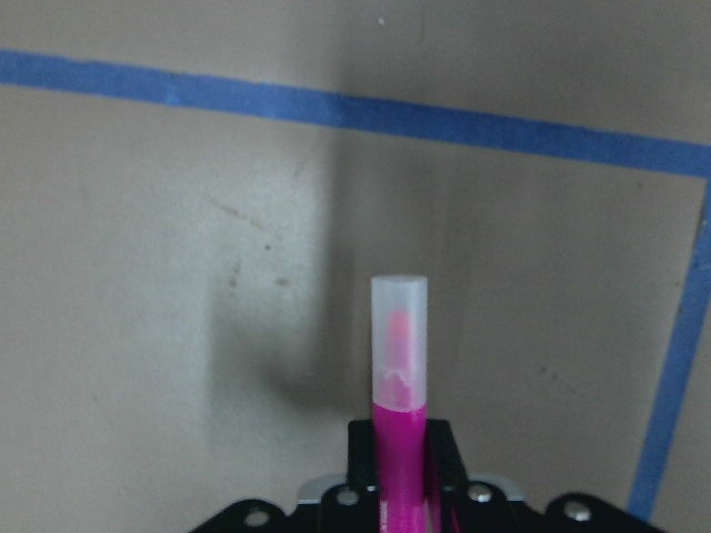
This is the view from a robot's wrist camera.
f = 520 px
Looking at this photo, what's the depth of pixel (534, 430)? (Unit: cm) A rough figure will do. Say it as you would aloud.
seventeen centimetres

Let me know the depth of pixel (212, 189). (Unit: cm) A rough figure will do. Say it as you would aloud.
sixteen centimetres

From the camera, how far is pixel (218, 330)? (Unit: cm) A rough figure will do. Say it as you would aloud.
sixteen centimetres

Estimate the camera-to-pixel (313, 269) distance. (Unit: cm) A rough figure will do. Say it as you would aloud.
sixteen centimetres

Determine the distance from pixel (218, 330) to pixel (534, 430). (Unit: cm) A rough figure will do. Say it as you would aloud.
eleven centimetres

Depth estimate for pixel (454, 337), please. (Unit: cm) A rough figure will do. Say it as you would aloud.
seventeen centimetres

